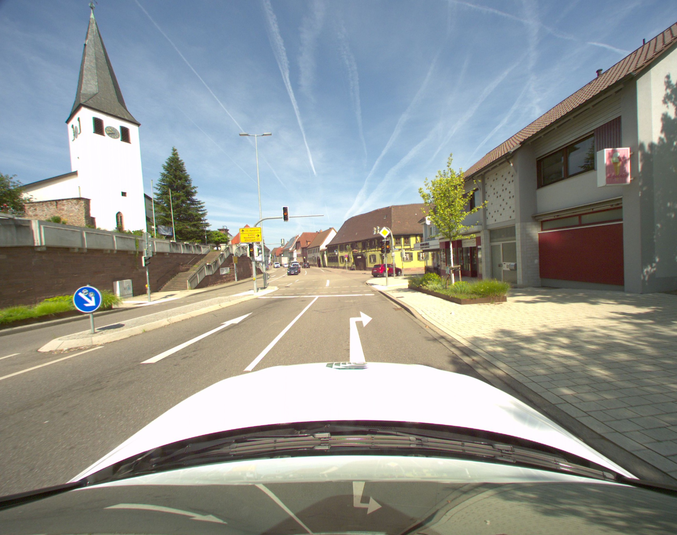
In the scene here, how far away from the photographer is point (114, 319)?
32.3ft

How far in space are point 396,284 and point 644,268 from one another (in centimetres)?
1241

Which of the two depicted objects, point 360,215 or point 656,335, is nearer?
point 656,335

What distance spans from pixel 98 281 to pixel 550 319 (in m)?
23.4

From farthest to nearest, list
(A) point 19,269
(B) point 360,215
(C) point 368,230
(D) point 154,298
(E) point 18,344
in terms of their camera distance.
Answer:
1. (B) point 360,215
2. (C) point 368,230
3. (D) point 154,298
4. (A) point 19,269
5. (E) point 18,344

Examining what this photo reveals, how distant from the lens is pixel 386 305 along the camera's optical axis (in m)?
9.78

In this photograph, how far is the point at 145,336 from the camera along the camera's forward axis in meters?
6.19

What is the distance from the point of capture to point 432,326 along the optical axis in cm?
621

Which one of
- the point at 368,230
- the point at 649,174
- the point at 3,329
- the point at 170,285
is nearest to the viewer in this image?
the point at 649,174

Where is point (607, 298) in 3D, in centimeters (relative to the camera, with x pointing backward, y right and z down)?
(-705, 736, 88)

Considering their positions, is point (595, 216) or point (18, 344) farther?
point (595, 216)

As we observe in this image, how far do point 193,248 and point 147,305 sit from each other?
1697cm

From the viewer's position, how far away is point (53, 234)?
13.2 metres

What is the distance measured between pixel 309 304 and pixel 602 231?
10.5 meters

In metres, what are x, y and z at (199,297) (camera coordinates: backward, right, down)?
(-17.62, -10.01, 2.17)

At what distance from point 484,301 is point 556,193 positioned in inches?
224

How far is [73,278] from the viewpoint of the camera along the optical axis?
577 inches

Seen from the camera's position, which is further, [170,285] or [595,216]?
[170,285]

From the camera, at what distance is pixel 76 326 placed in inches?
343

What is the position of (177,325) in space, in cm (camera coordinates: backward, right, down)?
(-729, -477, 169)

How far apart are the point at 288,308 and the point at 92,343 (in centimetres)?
548

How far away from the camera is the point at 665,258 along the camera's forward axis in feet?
25.4

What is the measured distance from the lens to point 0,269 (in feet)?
36.5
